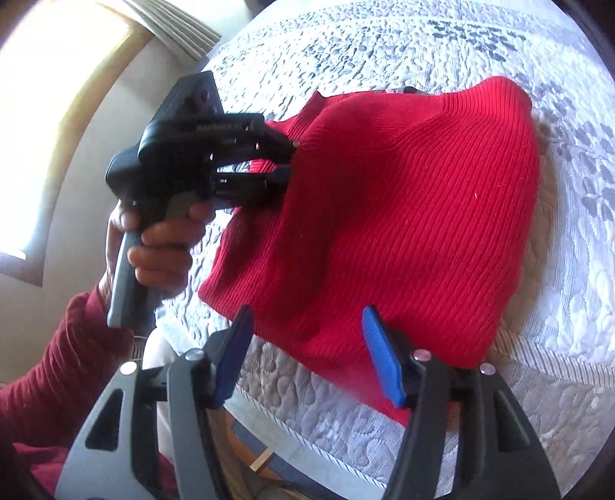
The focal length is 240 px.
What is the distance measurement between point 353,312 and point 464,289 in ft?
0.243

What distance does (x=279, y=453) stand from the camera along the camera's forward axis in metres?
0.185

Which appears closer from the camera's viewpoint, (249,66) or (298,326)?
(298,326)

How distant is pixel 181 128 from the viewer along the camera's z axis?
119 millimetres

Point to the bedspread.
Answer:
(557,385)

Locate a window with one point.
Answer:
[46,77]

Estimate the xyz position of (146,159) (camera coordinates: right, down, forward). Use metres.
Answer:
(-0.109, -0.063, 0.122)

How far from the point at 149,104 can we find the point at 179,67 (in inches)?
10.26

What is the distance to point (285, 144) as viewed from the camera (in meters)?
0.159

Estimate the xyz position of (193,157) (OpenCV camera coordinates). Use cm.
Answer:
(-7.7, -6.4, 13.6)

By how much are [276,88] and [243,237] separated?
0.298m

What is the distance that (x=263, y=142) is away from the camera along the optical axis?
0.145m

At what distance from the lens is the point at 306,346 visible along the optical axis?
16.9 centimetres

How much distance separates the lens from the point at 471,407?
0.053 meters

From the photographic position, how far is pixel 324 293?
174 mm

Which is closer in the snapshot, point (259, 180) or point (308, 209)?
point (308, 209)

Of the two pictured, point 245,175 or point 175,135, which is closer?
point 175,135

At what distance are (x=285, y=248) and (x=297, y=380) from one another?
0.391 feet

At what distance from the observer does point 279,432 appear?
190 millimetres
